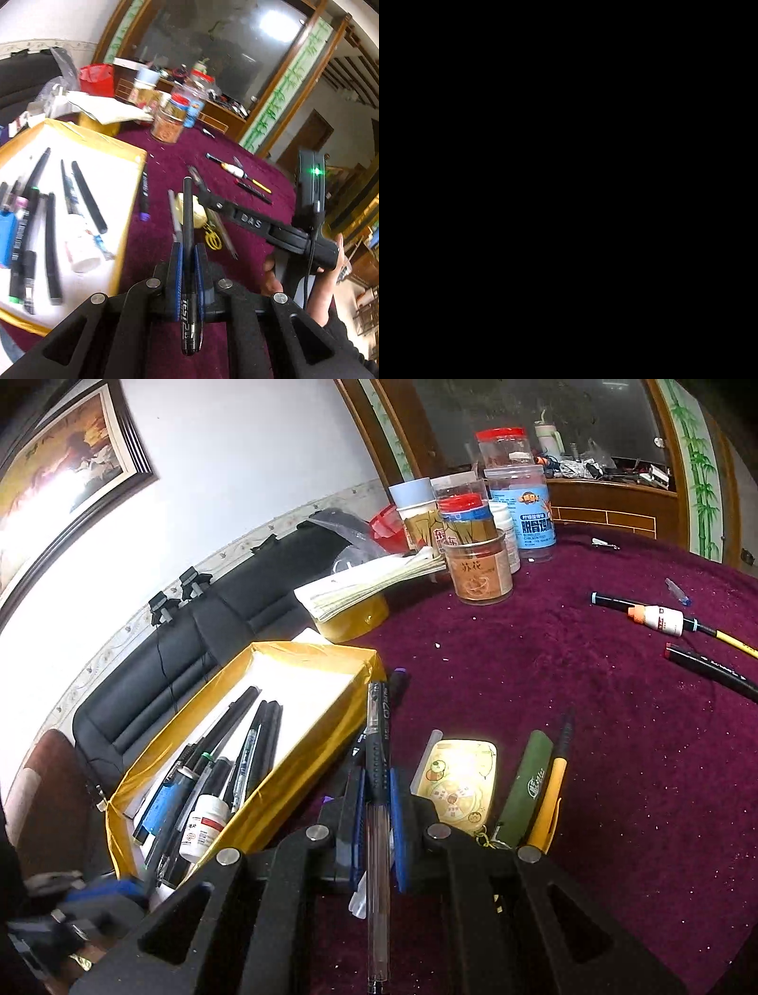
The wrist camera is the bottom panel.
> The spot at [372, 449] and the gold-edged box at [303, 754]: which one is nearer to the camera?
The gold-edged box at [303, 754] is nearer the lens.
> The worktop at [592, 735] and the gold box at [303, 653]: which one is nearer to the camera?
The worktop is nearer the lens.
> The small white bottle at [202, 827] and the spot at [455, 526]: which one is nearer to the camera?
The small white bottle at [202, 827] is nearer the lens.
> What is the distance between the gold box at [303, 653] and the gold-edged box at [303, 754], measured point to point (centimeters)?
They're about 16 centimeters apart.
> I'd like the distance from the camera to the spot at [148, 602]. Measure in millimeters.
Depth: 994 millimeters.
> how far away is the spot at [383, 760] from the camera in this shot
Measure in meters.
It's 0.12 meters away.
